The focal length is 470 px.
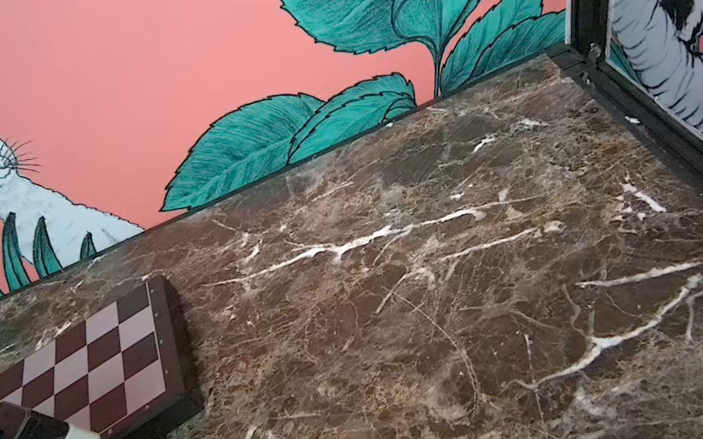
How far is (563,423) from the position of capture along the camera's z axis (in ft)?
0.920

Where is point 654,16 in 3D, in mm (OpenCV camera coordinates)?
(308, -190, 466)

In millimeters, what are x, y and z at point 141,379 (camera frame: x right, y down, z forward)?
(-171, 123, 386)

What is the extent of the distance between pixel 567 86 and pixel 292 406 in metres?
0.400

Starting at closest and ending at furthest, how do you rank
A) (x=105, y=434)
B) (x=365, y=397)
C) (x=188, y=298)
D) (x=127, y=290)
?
(x=365, y=397) → (x=105, y=434) → (x=188, y=298) → (x=127, y=290)

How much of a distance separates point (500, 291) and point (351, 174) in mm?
216

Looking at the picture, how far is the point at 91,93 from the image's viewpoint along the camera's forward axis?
20.07 inches

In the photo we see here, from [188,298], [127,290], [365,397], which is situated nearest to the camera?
[365,397]

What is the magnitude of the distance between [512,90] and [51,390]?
1.714ft

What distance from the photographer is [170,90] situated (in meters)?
0.523

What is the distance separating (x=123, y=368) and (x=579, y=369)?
36.1cm

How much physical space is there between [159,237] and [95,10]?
221 millimetres

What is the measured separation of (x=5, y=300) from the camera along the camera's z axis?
58.0 centimetres

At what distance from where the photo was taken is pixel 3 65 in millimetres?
479

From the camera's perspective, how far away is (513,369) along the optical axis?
1.028ft

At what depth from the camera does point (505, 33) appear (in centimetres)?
55.9

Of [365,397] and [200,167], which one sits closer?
[365,397]

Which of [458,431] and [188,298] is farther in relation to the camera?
[188,298]

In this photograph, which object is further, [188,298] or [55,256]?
[55,256]

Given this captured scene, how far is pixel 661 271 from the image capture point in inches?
12.64

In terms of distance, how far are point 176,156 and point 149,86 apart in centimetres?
8.0

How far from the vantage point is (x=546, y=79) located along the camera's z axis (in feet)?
1.642

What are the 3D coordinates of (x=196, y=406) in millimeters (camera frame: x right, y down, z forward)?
(-123, 141, 372)
